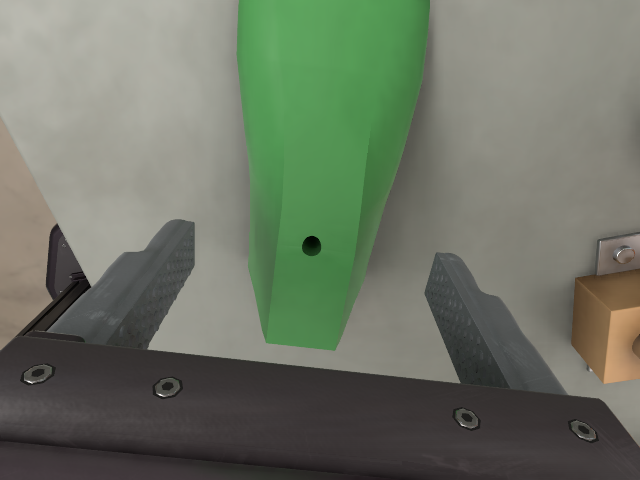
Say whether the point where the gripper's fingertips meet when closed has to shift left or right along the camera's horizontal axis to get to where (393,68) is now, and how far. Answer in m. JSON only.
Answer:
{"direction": "right", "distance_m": 0.031}

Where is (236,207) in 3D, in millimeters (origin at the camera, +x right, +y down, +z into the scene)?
(-43, -17, 210)

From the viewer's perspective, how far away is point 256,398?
68 mm

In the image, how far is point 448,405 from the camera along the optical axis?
0.07 metres

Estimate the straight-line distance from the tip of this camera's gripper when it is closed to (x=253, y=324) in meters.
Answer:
0.10

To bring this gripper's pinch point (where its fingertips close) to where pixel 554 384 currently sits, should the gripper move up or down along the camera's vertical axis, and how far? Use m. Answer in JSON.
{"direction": "down", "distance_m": 0.028}

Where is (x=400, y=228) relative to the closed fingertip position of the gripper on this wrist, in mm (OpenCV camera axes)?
(45, -13, 51)

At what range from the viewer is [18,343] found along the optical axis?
0.07 m

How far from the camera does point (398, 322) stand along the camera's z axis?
241 millimetres

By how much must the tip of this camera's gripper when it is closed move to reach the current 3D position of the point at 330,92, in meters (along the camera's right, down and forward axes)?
(0.006, -0.063, -0.009)

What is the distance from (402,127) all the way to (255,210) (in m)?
0.07

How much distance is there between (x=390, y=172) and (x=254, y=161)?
5.8 cm

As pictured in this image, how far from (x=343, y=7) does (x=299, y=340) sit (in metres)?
0.13

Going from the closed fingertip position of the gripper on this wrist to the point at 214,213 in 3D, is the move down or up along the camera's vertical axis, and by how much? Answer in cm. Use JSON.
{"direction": "up", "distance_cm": 2.1}

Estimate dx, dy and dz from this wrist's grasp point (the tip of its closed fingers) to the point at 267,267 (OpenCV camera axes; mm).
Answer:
(-18, 3, -3)

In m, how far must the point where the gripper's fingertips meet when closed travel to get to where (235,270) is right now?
0.08

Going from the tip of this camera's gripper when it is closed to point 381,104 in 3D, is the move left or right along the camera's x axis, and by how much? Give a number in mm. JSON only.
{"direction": "right", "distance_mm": 26}

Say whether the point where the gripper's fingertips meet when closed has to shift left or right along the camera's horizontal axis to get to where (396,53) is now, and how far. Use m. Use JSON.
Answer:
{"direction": "right", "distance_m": 0.032}

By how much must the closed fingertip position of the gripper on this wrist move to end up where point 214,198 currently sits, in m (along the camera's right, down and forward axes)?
(-0.051, -0.029, 0.045)

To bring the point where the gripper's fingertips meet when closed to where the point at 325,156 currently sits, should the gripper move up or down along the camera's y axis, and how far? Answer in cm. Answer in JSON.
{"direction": "up", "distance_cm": 3.8}
